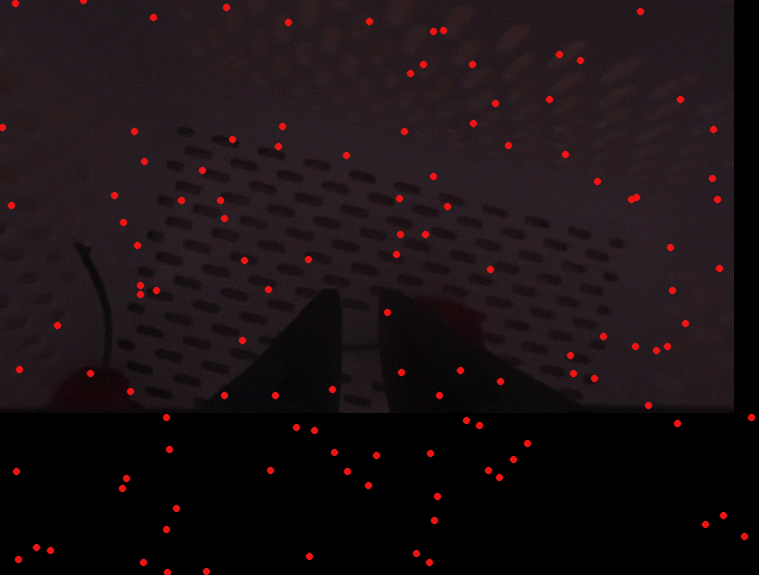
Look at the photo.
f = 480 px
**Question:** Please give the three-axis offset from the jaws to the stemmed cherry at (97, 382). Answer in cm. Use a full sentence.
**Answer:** I can touch the stemmed cherry at (97, 382) with my fingertips by moving 7.5 cm left, 3.5 cm down and 1.6 cm forward.

